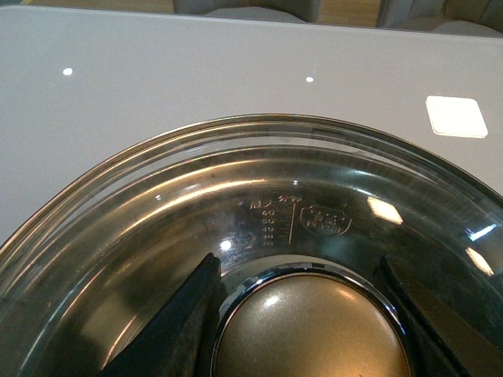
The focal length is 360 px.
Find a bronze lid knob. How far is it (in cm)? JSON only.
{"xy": [313, 346], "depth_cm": 7.6}
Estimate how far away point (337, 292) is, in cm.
8.2
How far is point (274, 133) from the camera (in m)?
0.184
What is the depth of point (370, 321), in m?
0.079
